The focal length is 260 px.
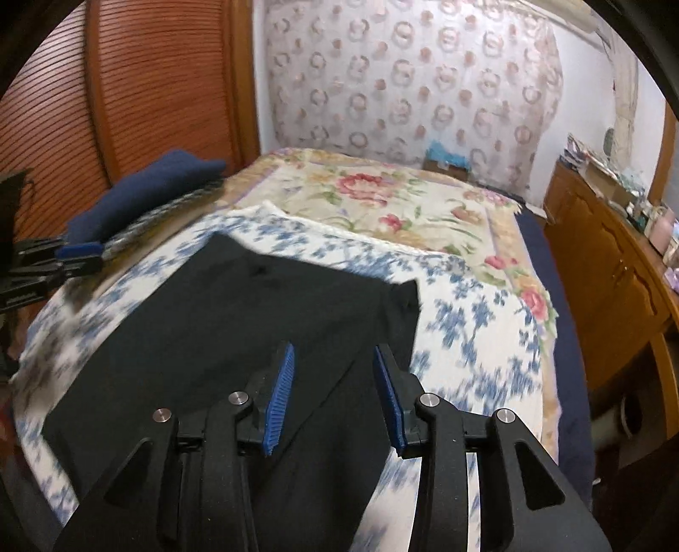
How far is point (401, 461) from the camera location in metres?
0.149

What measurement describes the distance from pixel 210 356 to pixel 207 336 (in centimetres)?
2.2

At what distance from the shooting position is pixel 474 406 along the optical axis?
0.575ft

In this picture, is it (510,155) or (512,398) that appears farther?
(510,155)

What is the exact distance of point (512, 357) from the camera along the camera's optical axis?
0.670 feet

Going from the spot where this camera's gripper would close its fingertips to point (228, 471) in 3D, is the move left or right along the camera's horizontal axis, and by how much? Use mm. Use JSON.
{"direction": "left", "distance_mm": 26}

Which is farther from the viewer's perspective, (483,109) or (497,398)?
(483,109)

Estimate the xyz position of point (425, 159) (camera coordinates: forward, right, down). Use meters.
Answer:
(1.693, 0.683, -0.891)

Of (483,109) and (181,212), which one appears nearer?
(181,212)

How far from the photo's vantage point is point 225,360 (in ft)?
0.663

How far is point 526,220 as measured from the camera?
938mm

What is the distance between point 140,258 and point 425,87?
6.308 feet

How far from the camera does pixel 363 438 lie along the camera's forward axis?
16.0 centimetres

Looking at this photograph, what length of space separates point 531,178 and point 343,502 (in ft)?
7.135

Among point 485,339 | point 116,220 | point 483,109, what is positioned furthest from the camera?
point 483,109

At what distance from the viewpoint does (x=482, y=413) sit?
169 millimetres

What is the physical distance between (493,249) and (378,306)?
2.449 feet

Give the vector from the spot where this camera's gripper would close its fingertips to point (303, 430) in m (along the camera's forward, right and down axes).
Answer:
(0.035, -0.021, 0.070)

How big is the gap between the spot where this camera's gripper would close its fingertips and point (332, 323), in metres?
0.102

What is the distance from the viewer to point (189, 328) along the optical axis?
221 mm

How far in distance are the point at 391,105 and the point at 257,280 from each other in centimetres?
186.3

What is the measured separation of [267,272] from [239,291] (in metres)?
0.038

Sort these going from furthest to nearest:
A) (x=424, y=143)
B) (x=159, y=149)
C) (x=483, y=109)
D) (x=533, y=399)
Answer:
(x=424, y=143)
(x=483, y=109)
(x=159, y=149)
(x=533, y=399)

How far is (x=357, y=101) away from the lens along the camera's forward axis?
160.1 cm

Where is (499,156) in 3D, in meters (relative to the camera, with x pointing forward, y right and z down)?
(1.438, 1.198, -0.893)

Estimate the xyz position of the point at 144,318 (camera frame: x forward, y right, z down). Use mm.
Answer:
(225, -200, 39)

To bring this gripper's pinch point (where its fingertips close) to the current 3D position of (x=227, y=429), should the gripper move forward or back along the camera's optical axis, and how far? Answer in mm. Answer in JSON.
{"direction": "back", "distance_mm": 67}
